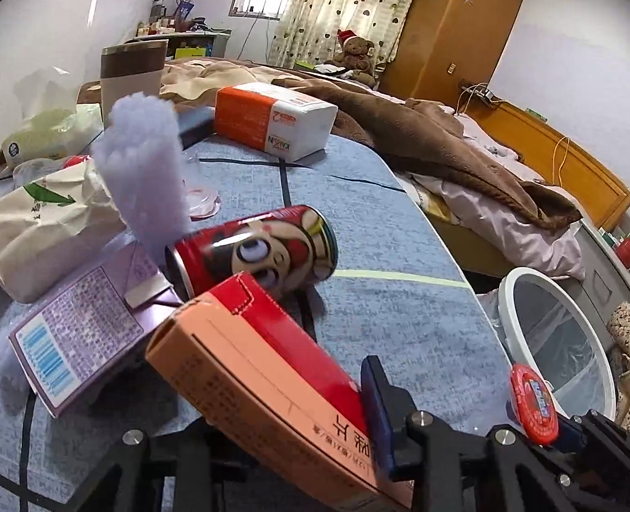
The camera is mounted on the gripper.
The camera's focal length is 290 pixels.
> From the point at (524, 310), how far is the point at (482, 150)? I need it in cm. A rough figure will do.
about 77 cm
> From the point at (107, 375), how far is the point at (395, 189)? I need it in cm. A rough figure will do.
about 34 cm
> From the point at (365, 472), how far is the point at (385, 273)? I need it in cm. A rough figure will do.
about 16 cm
